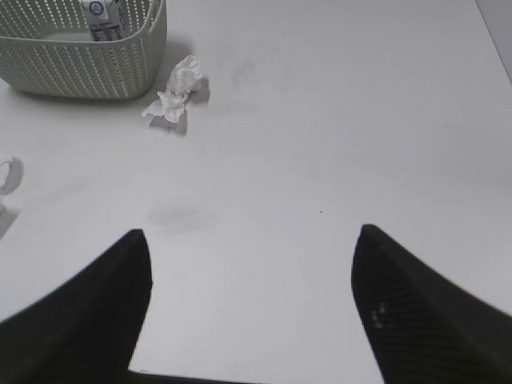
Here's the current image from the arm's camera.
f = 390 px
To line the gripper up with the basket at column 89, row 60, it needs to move 16.1 cm left.
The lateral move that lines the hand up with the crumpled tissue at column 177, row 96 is 8.2 cm left.
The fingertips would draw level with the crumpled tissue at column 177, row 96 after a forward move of 35.3 cm.
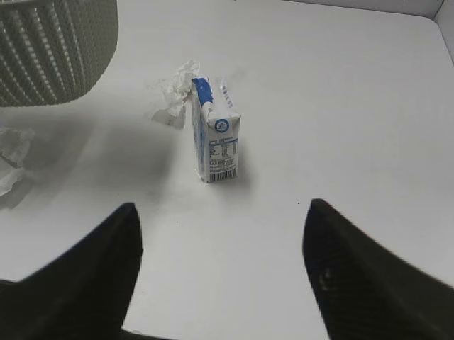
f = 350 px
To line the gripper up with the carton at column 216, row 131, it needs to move 0.5 cm left.
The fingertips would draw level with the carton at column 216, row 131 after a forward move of 20.3 cm.
